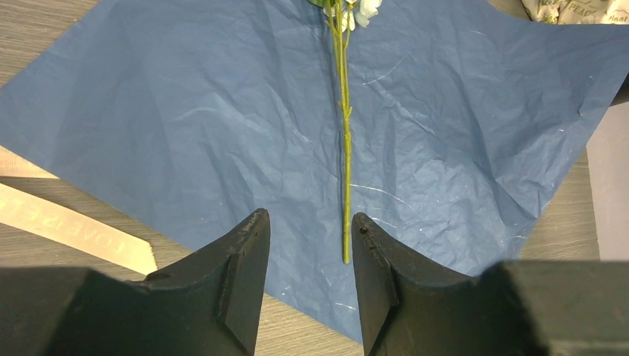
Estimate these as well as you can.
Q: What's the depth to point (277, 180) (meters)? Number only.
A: 0.325
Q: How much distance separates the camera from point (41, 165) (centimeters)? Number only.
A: 24.1
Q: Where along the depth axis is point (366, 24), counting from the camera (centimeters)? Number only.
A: 38.1
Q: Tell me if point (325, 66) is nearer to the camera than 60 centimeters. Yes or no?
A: Yes
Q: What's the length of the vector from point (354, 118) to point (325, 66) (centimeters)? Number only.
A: 6.7
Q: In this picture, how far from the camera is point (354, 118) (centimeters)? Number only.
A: 37.6
